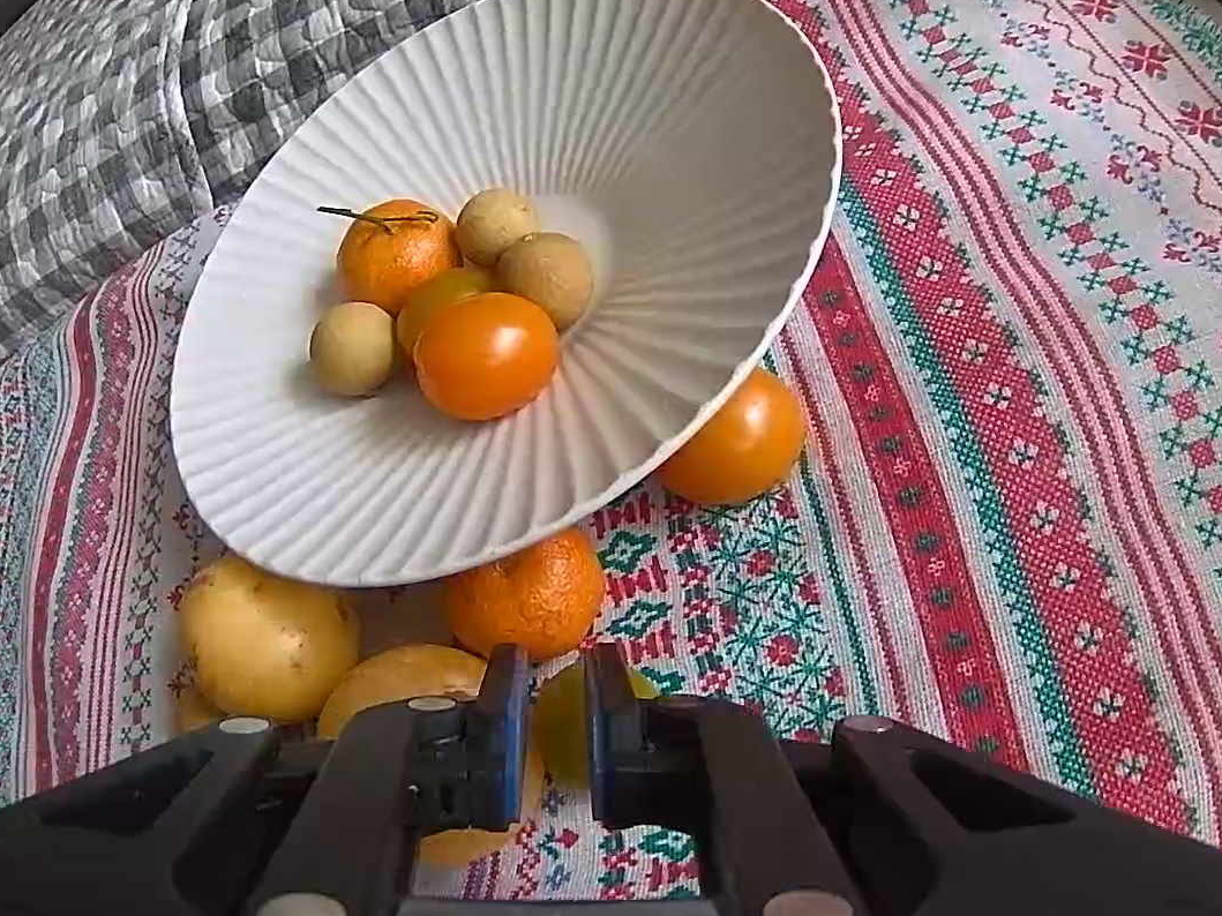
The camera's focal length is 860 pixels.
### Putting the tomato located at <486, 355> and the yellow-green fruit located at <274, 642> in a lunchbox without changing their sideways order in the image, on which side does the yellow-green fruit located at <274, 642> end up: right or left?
left

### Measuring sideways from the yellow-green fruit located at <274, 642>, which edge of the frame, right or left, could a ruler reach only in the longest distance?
right

